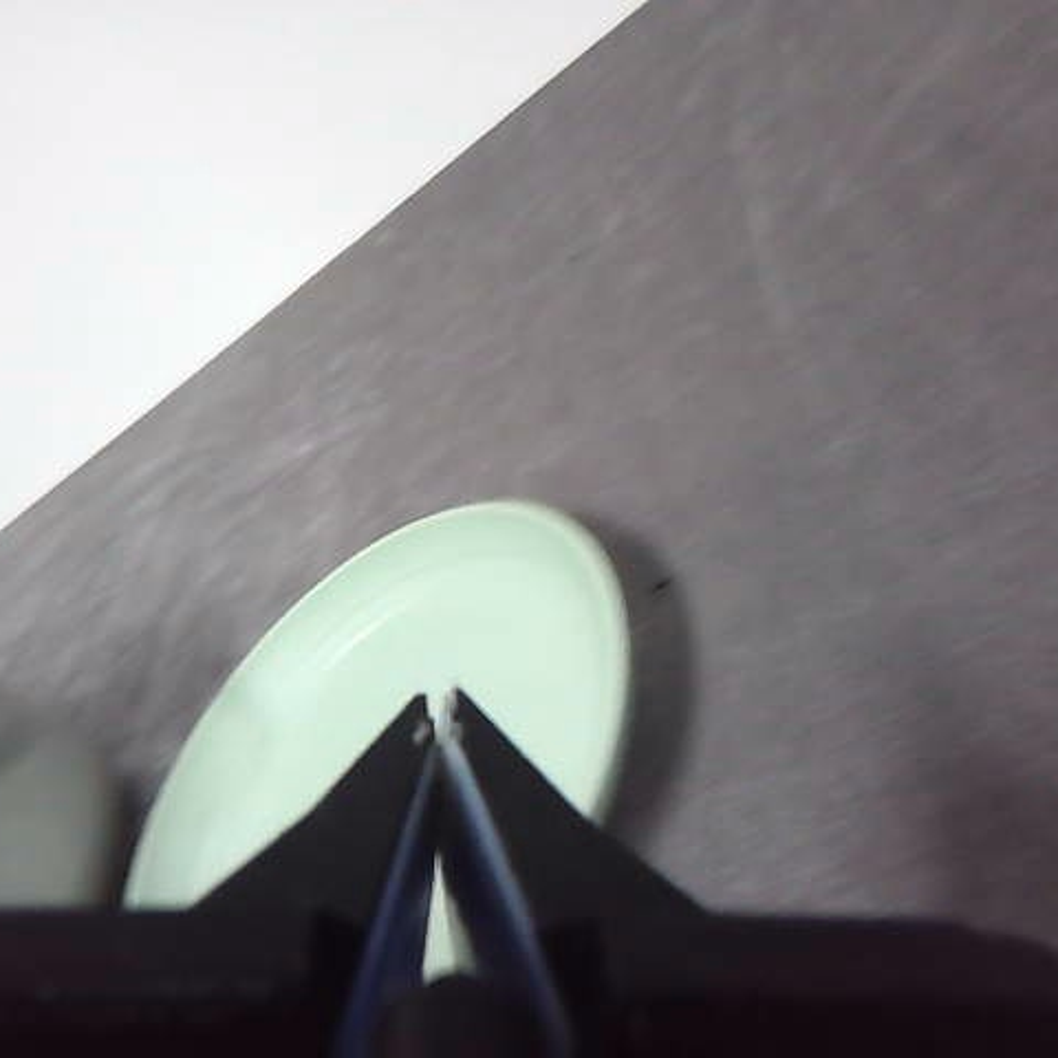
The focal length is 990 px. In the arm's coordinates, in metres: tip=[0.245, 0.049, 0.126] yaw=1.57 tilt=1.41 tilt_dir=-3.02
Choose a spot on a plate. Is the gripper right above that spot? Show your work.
Plate: at (378, 660)
Going straight down, the gripper lands: below the picture
Error right in the picture: about -0.107 m
Error up in the picture: about 0.185 m
Picture right, in the arm's axes = (cos(yaw), sin(yaw)) = (cos(1.57), sin(1.57)) = (0.001, 1.000)
Picture up, in the arm's axes = (-sin(yaw), cos(yaw)) = (-1.000, 0.001)
Move = error right * picture right + error up * picture up = -0.107 * (0.001, 1.000) + 0.185 * (-1.000, 0.001) = (-0.185, -0.107) m
Target = tip + move = (0.245, 0.049) + (-0.185, -0.107) = (0.060, -0.058) m
Distance to move = sqrt((-0.185)^2 + (-0.107)^2) = 0.214 m
Lined up (within 0.02 m)? 0.214 >= 0.02, so no
